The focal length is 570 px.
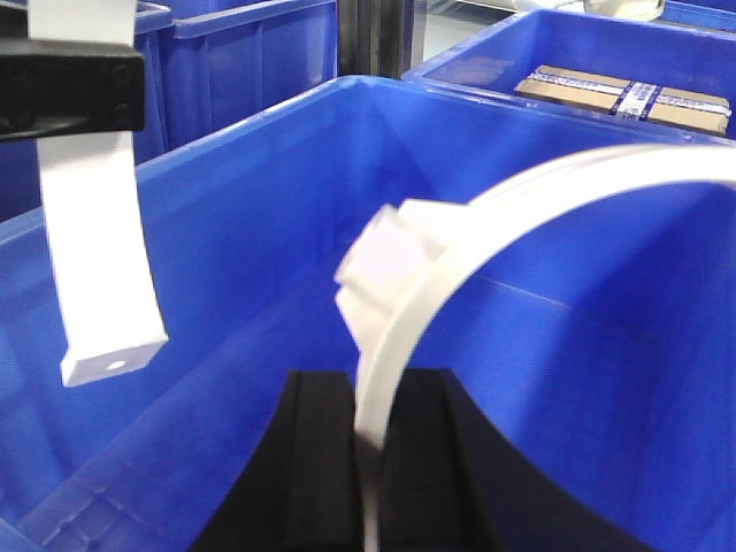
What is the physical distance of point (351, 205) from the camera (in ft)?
1.746

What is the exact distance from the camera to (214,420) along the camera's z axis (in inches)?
14.28

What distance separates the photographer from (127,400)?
1.140ft

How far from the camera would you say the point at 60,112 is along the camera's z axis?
152 millimetres

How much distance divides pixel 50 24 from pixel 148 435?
270 mm

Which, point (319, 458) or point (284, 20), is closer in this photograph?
point (319, 458)

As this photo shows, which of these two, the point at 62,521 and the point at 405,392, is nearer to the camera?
the point at 405,392

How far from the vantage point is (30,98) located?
0.145m

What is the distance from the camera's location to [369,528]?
0.093 m

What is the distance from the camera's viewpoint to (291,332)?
16.94 inches

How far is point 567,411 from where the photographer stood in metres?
0.392

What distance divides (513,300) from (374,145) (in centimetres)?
18.5

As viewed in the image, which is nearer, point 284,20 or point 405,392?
point 405,392

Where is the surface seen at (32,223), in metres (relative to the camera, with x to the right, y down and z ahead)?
(-0.153, -0.016, 0.259)

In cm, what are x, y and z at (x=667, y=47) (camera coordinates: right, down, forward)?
(40.4, -28.7, 77.0)

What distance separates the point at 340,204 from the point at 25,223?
293 mm

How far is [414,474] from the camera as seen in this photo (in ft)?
0.285

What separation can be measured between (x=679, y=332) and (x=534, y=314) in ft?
0.345

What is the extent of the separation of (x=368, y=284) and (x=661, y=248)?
391 millimetres

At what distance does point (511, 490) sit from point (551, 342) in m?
0.392

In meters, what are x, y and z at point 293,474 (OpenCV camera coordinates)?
(-0.011, 0.031, 0.082)

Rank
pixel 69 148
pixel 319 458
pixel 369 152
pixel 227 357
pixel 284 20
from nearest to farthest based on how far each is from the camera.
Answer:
pixel 319 458
pixel 69 148
pixel 227 357
pixel 369 152
pixel 284 20

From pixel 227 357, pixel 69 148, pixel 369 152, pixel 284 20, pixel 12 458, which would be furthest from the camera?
pixel 284 20
